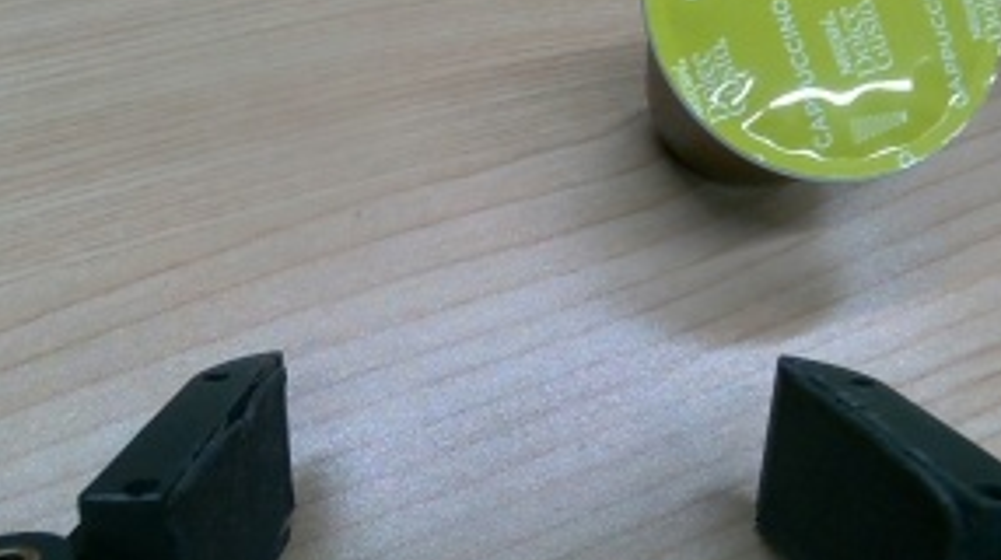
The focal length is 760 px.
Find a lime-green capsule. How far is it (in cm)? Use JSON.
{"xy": [820, 50], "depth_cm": 10.8}
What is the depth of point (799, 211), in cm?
13.5
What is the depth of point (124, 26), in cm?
16.0
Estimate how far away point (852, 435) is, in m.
0.07
